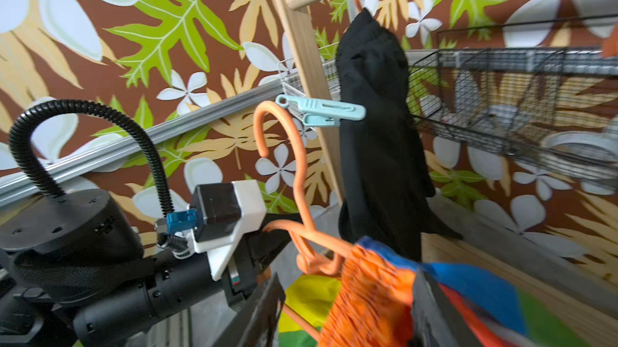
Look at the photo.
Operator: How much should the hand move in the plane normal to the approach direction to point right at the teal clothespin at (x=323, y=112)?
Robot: Move 0.8 inches to the left and 1.0 inches up.
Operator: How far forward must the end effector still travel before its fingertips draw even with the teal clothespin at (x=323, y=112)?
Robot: 5.4 inches forward.
